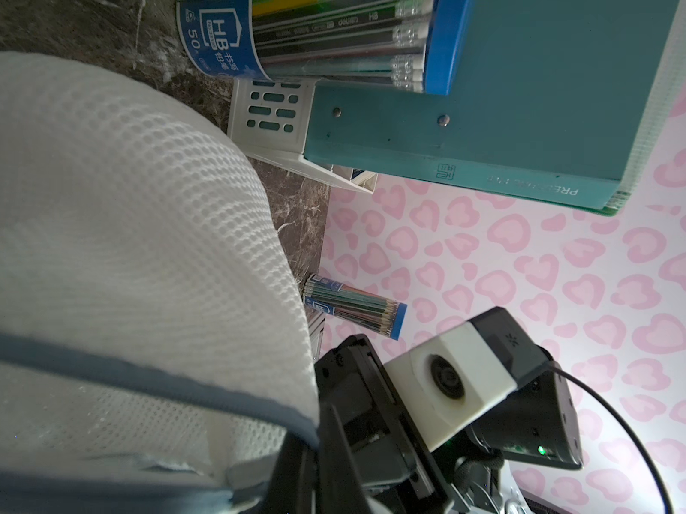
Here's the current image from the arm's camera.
From the pencil tube at (220, 40), how far is the teal folder at (491, 111)?
Options: 11.5 inches | 7.8 inches
-> 7.8 inches
Tell me the distance between the point at (348, 162) and the point at (328, 430).
Options: 8.5 inches | 14.6 inches | 25.3 inches | 43.6 inches
-> 8.5 inches
please estimate depth for the pencil tube at (220, 40)
Options: 2.1 inches | 15.3 inches | 4.1 inches | 7.9 inches
-> 7.9 inches
Estimate how far from the lens the point at (649, 256) is.
Options: 14.9 inches | 21.5 inches
-> 21.5 inches
What's the 3D distance the point at (294, 113) to the point at (649, 256)?
Options: 13.9 inches | 7.6 inches | 45.9 inches | 25.2 inches
-> 25.2 inches
The point at (393, 163) and the point at (401, 75): distance?
Options: 5.3 inches | 2.7 inches
-> 2.7 inches
What's the camera's distance to the teal folder at (491, 111)?
Options: 13.9 inches | 8.4 inches
-> 8.4 inches
i need the depth for the point at (401, 75)
Options: 12.9 inches | 7.2 inches
-> 7.2 inches
